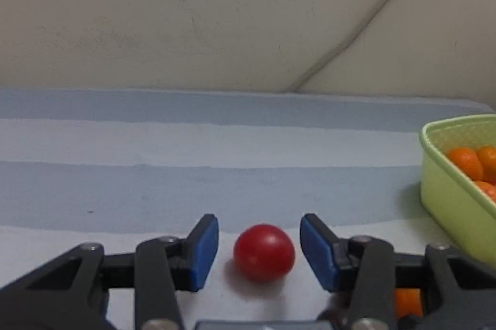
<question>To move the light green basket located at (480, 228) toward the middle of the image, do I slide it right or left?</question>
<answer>left</answer>
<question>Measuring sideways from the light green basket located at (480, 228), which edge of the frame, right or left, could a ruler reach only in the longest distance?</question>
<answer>left</answer>
